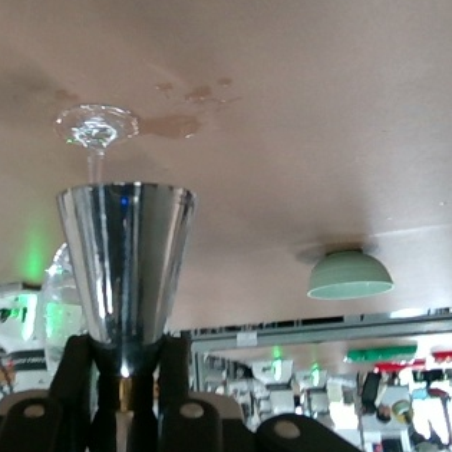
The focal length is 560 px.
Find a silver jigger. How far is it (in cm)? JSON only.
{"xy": [125, 230], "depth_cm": 14.2}
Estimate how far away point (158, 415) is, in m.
0.131
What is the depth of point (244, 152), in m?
0.525
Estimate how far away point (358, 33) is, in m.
0.362
